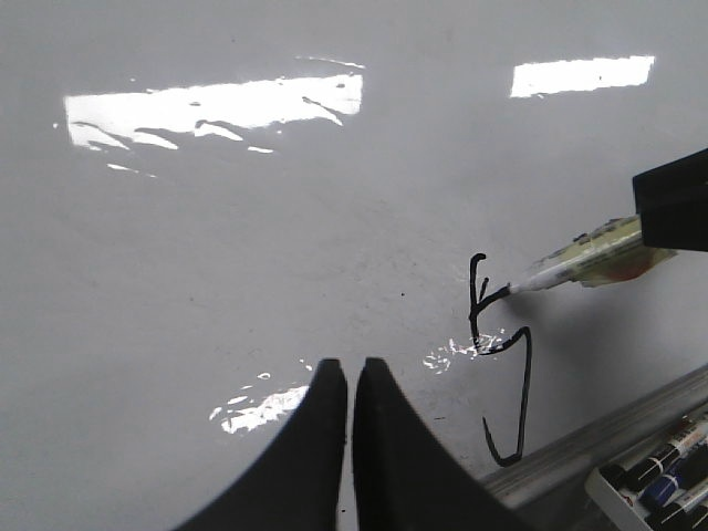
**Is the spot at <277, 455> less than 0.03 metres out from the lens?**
Nope

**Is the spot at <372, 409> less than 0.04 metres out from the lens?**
Nope

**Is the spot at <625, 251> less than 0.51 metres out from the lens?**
Yep

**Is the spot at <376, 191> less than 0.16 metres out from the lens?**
Nope

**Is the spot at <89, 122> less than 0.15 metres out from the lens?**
Nope

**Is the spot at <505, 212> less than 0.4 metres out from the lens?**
Yep

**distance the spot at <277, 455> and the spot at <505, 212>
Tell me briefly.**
Straight line: 0.259 metres.

